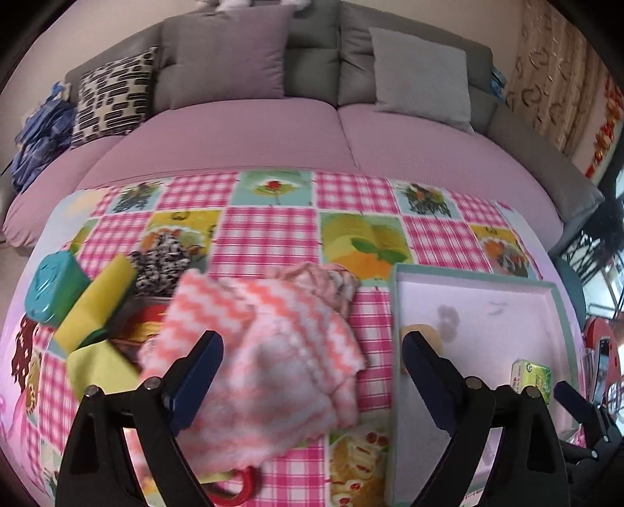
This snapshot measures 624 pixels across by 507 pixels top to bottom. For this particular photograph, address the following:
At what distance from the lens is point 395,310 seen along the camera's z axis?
8.00 inches

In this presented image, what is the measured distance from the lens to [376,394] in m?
0.185

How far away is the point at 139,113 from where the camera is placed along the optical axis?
0.598 meters

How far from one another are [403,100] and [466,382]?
0.848 m

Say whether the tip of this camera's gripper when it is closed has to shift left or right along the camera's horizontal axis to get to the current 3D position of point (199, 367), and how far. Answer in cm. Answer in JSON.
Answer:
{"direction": "left", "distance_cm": 4.4}

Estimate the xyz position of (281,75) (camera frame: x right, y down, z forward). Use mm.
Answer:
(-94, -620, 584)

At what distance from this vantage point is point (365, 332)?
0.219 m

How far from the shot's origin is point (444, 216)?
330 millimetres

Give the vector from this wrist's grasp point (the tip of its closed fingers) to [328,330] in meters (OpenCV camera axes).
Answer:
(0.014, 0.012, 0.047)

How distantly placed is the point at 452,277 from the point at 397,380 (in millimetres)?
137

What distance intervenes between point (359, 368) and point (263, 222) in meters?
0.205

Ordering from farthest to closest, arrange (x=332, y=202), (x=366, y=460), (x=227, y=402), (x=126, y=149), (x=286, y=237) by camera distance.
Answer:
1. (x=126, y=149)
2. (x=332, y=202)
3. (x=286, y=237)
4. (x=366, y=460)
5. (x=227, y=402)

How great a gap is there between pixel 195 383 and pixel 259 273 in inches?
6.96

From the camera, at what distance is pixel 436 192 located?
366 millimetres

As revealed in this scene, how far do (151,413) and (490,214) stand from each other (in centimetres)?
50.6

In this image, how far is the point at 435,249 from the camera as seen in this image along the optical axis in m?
0.288

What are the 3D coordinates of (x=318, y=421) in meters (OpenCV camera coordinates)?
(0.005, 0.107, 0.143)

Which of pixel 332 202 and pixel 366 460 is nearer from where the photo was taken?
pixel 366 460

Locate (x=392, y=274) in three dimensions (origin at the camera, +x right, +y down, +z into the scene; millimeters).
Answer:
(80, 6, 226)

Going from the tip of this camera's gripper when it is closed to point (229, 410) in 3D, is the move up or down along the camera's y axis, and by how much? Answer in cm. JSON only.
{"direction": "down", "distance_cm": 5.2}

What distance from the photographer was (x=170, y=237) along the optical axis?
216 millimetres

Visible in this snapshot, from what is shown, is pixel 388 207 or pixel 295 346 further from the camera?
pixel 388 207

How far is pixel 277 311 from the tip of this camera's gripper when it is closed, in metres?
0.030

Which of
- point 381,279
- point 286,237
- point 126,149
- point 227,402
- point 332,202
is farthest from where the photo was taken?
point 126,149

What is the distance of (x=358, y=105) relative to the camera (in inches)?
28.20

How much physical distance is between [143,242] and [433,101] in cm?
90.7

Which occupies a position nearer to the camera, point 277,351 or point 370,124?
point 277,351
